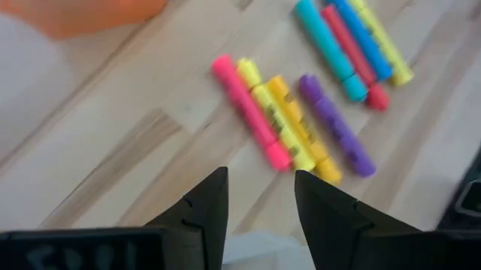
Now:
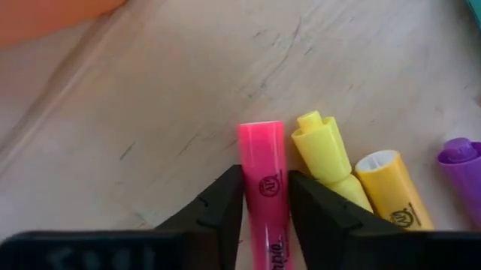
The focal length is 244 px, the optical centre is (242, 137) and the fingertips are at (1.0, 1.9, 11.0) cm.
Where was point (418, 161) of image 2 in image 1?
[292, 82]
